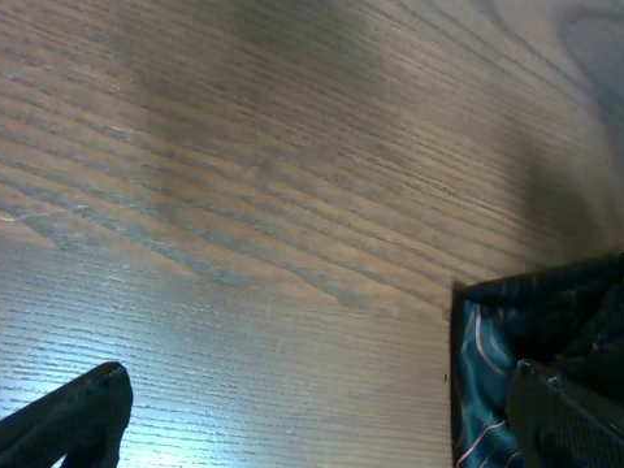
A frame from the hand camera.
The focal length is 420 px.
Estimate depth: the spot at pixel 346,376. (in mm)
About 274 mm.
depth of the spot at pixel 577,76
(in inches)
About 13.2 in.
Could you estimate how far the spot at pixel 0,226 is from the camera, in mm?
About 212 mm.
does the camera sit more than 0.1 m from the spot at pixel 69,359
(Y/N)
Y.
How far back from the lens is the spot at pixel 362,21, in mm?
About 273 mm.
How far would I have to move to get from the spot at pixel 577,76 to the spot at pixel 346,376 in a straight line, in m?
About 0.299 m.
